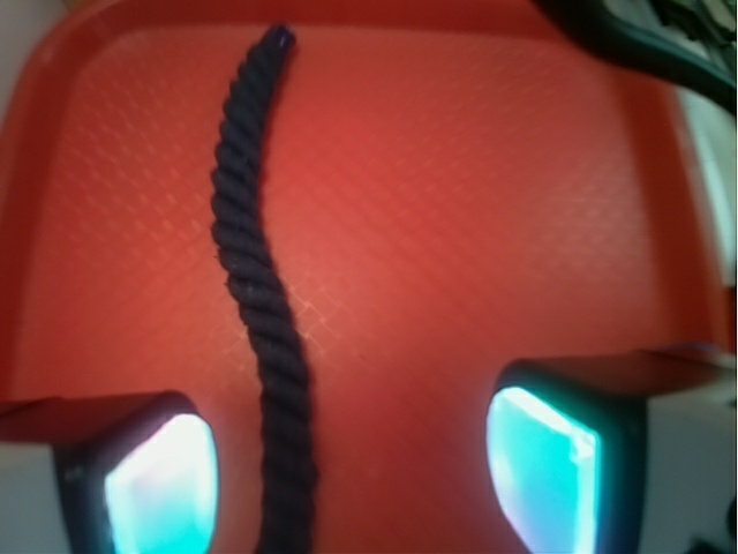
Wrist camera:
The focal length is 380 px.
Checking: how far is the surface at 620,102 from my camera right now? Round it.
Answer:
~17 centimetres.
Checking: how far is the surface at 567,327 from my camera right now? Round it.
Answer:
~14 centimetres.
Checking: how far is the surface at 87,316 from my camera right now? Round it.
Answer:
~13 centimetres.
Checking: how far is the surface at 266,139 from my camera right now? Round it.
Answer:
~15 centimetres.
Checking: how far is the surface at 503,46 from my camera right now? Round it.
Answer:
~17 centimetres.
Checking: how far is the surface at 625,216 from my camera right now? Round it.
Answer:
~16 centimetres.
